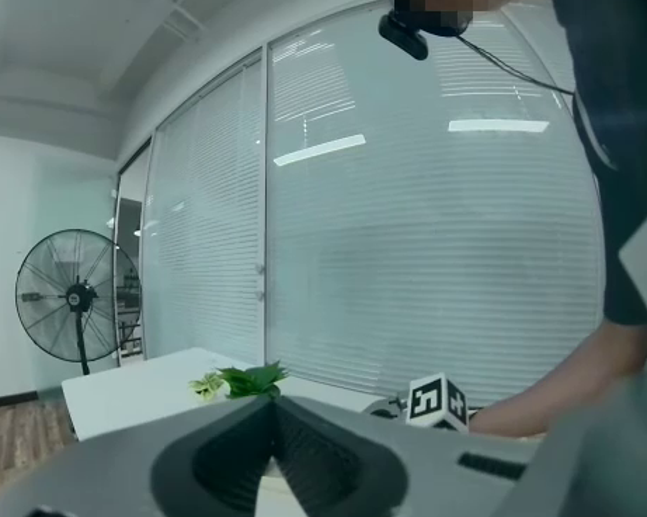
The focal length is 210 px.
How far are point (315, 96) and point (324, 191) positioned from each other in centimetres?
42.2

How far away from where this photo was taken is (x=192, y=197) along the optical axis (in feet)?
3.150

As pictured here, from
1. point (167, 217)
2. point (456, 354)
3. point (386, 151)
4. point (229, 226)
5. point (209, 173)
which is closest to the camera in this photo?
point (456, 354)

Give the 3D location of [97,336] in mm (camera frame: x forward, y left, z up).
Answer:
(768, 1343, -432)

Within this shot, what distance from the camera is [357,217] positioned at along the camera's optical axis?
0.657m

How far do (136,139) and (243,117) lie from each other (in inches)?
56.48

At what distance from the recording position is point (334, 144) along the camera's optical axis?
0.707m

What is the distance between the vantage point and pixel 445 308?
545 mm

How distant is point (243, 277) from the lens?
0.775 m

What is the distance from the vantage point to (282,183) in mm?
760

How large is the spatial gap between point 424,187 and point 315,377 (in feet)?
2.198

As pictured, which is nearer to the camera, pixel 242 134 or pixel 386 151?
pixel 386 151

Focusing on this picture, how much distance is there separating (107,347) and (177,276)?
0.718 m

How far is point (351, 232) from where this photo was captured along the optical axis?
658mm

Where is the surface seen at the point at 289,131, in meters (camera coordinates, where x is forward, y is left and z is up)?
(0.775, 0.112, 0.498)

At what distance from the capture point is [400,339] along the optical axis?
573mm

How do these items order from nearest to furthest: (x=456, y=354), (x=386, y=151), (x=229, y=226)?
(x=456, y=354), (x=386, y=151), (x=229, y=226)

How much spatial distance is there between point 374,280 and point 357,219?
0.187m

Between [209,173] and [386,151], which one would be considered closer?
[386,151]

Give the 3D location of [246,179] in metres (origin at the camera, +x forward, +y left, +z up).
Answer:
(0.826, 0.306, 0.338)

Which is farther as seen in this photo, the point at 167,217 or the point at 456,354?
the point at 167,217

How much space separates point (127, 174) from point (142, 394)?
2.322 meters

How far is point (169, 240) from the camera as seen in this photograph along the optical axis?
1012mm
